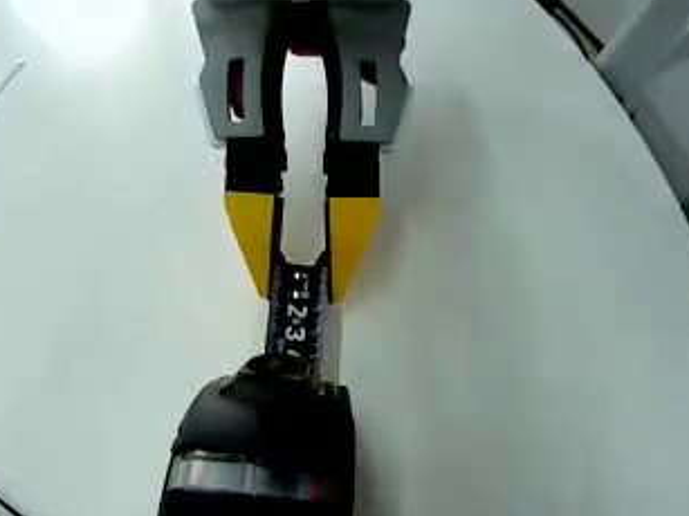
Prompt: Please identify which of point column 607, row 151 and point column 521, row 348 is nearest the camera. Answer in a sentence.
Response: The nearer one is point column 521, row 348.

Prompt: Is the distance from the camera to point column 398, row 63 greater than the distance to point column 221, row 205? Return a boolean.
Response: false

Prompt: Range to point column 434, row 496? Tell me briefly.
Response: About 16.4 cm from the camera.

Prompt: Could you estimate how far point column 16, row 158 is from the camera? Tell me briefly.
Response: Estimated at 29.2 cm.

